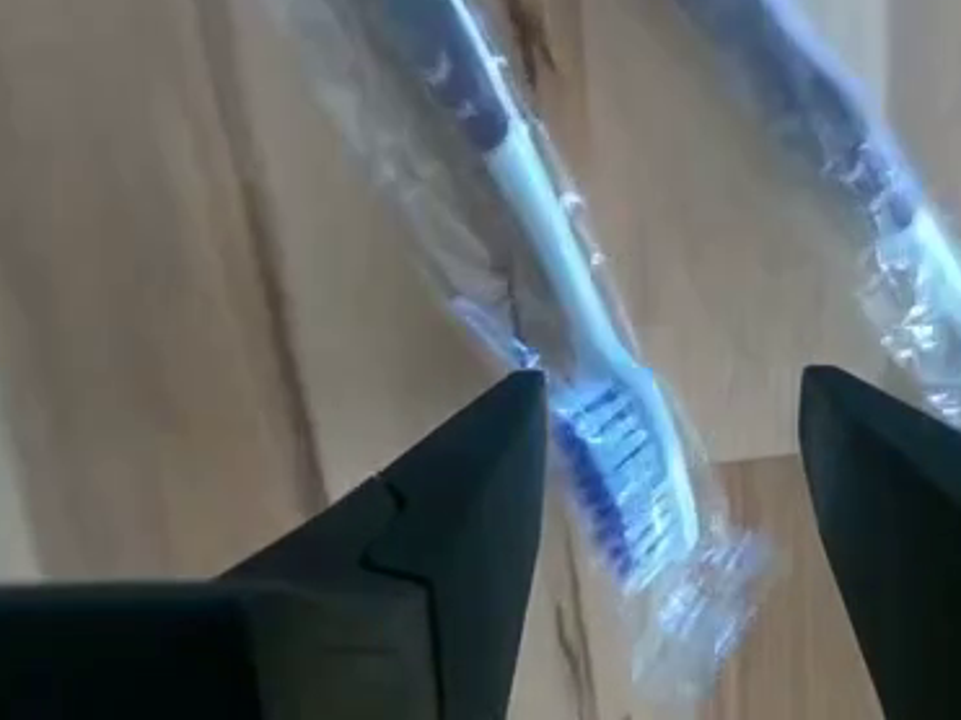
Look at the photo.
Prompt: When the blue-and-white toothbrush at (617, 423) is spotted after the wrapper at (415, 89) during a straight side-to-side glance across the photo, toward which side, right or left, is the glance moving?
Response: Right

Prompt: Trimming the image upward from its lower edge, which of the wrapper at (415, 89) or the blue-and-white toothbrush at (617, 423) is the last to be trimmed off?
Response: The wrapper

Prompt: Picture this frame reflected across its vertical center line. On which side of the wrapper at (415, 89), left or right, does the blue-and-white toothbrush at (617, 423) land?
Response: Left

